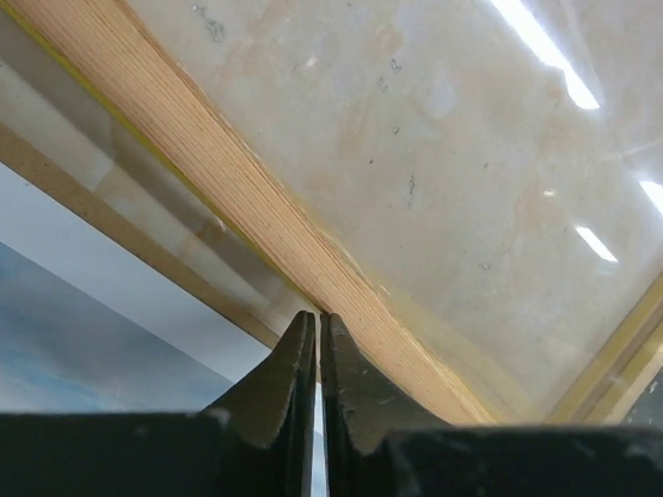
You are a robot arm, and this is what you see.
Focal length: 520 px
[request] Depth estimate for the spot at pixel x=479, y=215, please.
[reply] ~19.5cm
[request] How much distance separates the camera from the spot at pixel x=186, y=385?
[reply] ~15.0cm
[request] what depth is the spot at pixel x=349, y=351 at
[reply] ~11.0cm
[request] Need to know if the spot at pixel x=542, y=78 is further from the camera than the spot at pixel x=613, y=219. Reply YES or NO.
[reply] NO
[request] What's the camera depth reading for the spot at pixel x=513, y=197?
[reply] ~20.2cm
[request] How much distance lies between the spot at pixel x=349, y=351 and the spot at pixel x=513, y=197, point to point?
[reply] ~12.0cm
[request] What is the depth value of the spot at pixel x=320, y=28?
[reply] ~14.3cm
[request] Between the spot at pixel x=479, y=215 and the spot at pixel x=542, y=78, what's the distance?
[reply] ~5.5cm
